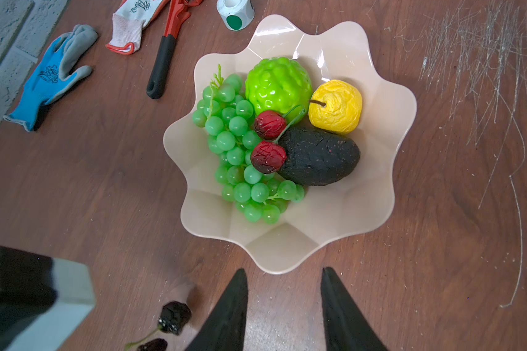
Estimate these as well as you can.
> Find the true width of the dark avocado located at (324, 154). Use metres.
0.067 metres
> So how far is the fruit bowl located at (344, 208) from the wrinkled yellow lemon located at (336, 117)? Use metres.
0.081 metres
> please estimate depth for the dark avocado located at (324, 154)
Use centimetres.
19.2 centimetres
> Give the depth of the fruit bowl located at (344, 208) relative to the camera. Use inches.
7.8 inches
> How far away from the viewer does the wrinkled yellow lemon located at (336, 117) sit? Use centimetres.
19.6 centimetres
